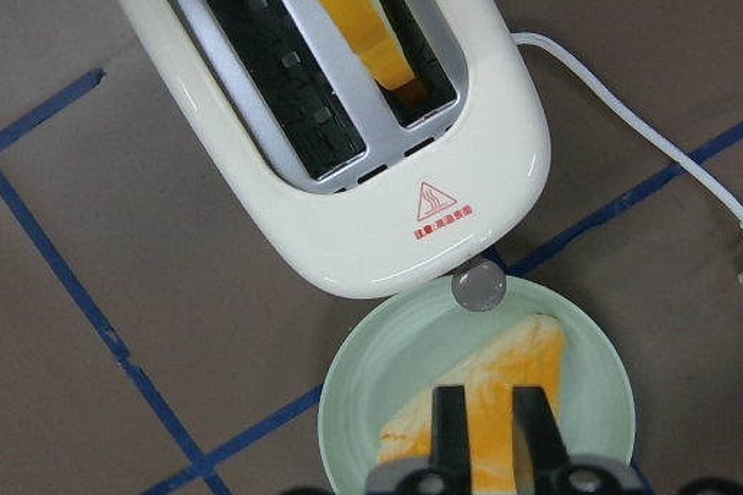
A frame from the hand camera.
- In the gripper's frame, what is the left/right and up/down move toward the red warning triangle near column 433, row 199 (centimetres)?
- Shift 1.5 cm to the left and 4.3 cm up.
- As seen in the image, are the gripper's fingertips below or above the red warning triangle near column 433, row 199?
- In the image, the gripper's fingertips are below the red warning triangle near column 433, row 199.
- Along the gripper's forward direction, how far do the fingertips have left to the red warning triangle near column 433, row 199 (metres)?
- I'd say 0.113 m.
